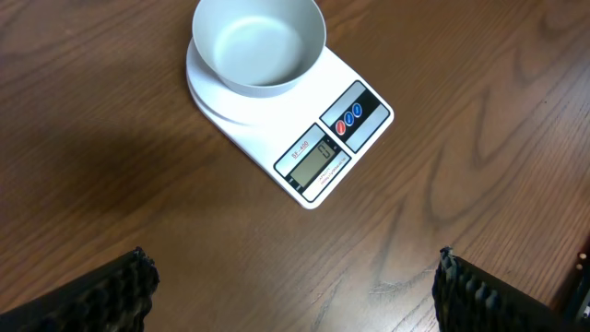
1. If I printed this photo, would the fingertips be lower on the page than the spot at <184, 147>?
Yes.
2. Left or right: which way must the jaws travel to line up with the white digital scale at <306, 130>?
I'd say right.
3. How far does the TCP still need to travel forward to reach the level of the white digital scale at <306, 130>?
Approx. 231 millimetres.
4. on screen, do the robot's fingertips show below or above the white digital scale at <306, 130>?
The robot's fingertips appear below the white digital scale at <306, 130> in the picture.
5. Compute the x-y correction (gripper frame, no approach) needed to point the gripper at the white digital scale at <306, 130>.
It's 11 millimetres to the right and 34 millimetres down.
